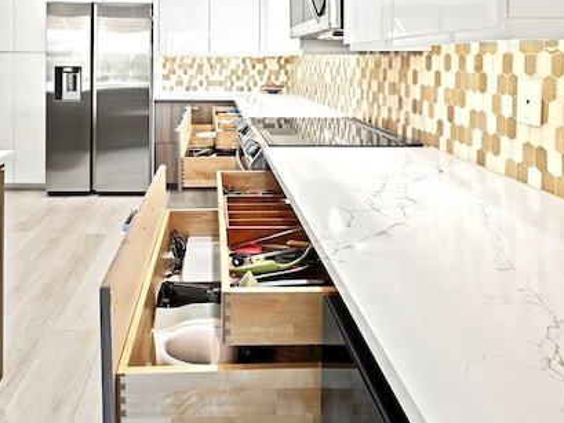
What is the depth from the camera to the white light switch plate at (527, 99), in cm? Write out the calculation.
Edge pixels: (529, 78), (529, 126)
Physical size across the line of sight ≈ 11.4 cm
Size in the image = 126 - 78 = 48 px
Focal length ≈ 630 px
Distance from the camera = focal length * physical size / size in the image = 630 * 11.4 / 48 = 149.6 cm
